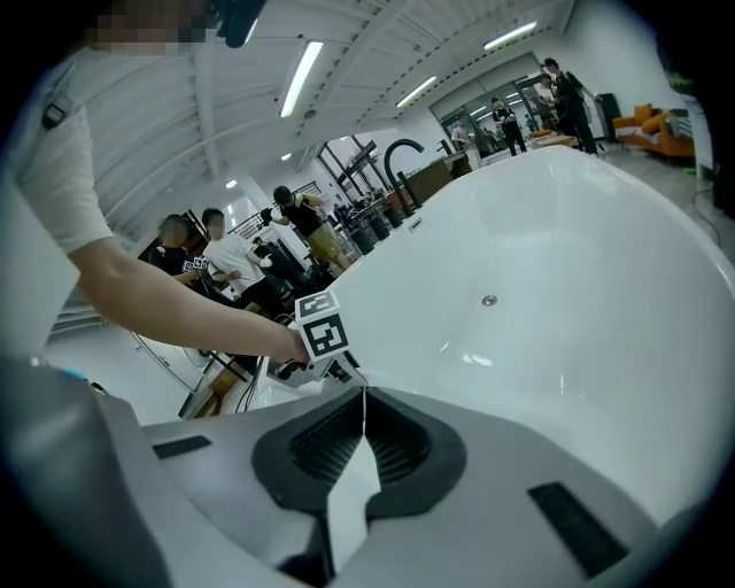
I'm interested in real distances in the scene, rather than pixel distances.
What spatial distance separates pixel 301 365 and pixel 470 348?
21.79 inches

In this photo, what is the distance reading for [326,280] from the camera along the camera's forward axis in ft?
7.32

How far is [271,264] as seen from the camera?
183.2 cm

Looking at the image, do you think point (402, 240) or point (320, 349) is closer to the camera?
point (320, 349)

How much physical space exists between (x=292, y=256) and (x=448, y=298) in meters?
2.73

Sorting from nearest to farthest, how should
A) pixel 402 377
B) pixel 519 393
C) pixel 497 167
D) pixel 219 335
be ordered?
1. pixel 219 335
2. pixel 519 393
3. pixel 402 377
4. pixel 497 167

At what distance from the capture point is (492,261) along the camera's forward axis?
79.7 centimetres

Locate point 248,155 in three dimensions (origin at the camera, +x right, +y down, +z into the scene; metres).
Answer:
(-1.935, -2.378, 2.002)

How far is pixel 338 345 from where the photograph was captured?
23.9cm

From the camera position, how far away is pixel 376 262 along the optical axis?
1.807ft

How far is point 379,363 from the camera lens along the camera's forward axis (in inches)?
20.86

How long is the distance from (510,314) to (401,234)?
50.4 centimetres

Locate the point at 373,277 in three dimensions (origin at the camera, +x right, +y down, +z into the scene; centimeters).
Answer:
(2.0, -7.5, 54.1)

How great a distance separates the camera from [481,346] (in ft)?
1.73

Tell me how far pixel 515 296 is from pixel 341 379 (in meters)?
0.71

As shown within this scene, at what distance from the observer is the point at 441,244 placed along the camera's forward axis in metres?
0.71

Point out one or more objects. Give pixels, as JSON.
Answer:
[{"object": "bathtub", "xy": [552, 253]}]

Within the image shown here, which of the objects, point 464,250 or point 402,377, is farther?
point 464,250
